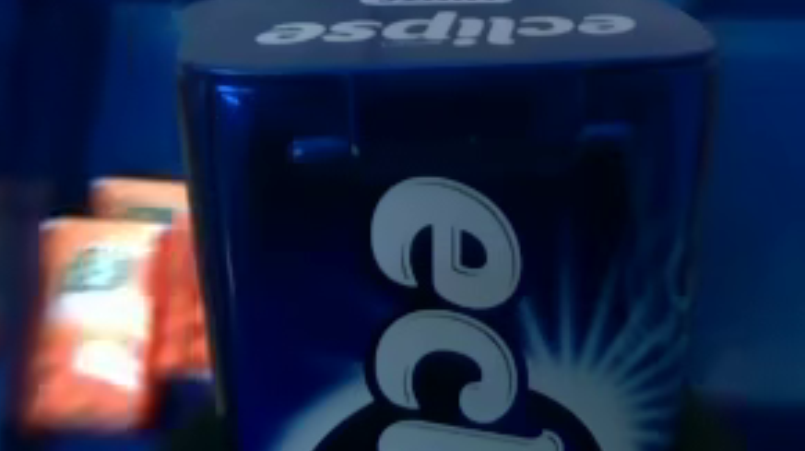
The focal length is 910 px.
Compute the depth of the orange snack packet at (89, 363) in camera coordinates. Somewhere near 27.1 centimetres.
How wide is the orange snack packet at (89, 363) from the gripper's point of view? Looks like 3.3 centimetres.
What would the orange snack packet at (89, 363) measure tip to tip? Approximately 6.2 centimetres.
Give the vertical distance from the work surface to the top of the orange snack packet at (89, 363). It reaches 4.0 centimetres.
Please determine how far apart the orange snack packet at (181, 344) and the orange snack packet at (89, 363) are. Somewhere around 2.7 centimetres.
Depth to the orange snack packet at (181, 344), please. The orange snack packet at (181, 344) sits about 27.5 centimetres away.
